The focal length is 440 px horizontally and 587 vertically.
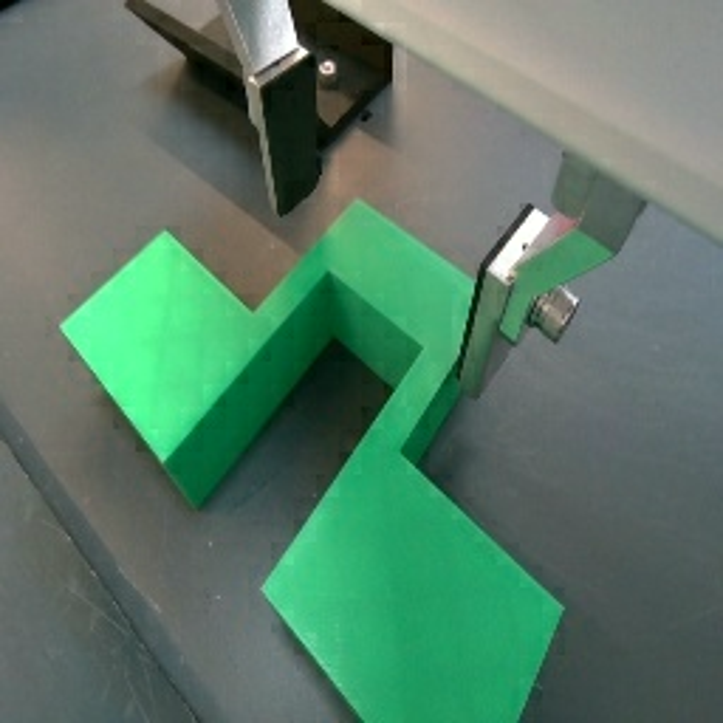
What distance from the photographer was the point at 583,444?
6.16 inches

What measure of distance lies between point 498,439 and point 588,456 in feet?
0.10

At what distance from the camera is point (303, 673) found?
0.13 metres

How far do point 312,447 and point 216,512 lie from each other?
0.04 m

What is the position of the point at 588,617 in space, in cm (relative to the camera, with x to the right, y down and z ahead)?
(7.1, 5.8, 13.2)

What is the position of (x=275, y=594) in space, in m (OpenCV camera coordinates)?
(-0.020, 0.044, 0.110)

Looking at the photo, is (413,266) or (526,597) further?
(413,266)

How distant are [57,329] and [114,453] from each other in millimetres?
59

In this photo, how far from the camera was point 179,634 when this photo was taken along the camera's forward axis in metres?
0.14

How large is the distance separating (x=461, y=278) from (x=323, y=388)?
60 mm

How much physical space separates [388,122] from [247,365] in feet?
0.49

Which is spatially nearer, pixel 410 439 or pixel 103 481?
pixel 410 439

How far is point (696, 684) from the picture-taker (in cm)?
12.4

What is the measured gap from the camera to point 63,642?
0.386 feet

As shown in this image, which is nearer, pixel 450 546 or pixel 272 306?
pixel 450 546

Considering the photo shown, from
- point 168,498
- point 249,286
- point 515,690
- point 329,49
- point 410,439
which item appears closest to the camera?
point 515,690

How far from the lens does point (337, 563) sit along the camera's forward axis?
0.371ft

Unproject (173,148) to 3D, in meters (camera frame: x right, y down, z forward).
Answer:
(-0.098, -0.087, 0.239)

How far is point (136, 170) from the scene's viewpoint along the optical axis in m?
0.23

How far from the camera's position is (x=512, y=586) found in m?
0.11

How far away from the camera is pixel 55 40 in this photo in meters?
0.29

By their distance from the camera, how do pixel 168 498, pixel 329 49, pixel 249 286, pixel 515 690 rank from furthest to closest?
1. pixel 329 49
2. pixel 249 286
3. pixel 168 498
4. pixel 515 690

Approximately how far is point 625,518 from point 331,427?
0.335 feet
